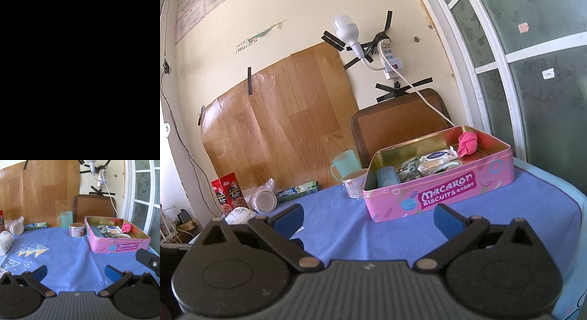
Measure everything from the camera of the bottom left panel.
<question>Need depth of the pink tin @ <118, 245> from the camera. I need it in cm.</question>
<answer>33.4cm</answer>
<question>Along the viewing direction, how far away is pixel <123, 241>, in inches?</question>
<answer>12.8in</answer>
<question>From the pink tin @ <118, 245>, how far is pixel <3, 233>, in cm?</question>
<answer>52.6cm</answer>
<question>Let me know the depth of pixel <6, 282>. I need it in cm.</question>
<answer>5.9cm</answer>
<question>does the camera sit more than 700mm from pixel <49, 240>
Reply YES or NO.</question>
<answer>NO</answer>
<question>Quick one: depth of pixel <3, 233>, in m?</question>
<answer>0.334m</answer>
